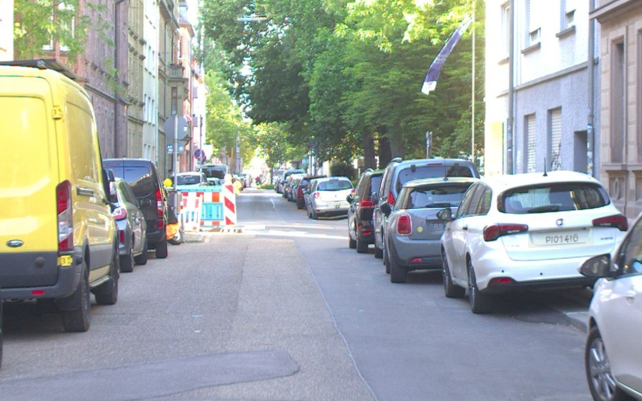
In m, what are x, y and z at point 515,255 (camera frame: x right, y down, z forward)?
(2.07, 0.57, 19.69)

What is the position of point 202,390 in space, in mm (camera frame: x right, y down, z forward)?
(-813, 1302, 12737)

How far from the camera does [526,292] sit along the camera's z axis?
20493mm

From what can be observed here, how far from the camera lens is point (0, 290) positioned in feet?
44.3

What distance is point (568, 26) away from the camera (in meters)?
36.4

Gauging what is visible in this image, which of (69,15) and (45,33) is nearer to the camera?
(45,33)

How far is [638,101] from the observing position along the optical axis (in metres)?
29.8

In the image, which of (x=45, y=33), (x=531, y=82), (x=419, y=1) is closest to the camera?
(x=531, y=82)

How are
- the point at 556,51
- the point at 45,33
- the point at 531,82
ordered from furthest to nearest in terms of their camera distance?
the point at 45,33, the point at 531,82, the point at 556,51

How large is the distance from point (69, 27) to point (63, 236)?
126 ft

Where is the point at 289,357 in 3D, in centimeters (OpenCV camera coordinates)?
(-25, 126, 1497)

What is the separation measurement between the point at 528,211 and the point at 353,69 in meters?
60.6

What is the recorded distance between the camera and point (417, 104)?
7306cm

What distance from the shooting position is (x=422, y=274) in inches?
1021

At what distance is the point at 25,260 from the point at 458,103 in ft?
185

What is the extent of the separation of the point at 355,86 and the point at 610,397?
67.2 metres

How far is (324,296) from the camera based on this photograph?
22945mm

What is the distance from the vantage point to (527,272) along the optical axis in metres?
19.6

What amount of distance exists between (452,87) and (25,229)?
5703 centimetres

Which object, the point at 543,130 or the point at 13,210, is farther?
the point at 543,130

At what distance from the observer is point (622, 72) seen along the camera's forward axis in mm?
30587

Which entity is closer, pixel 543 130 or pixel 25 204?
pixel 25 204

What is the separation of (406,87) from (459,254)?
49.3 metres
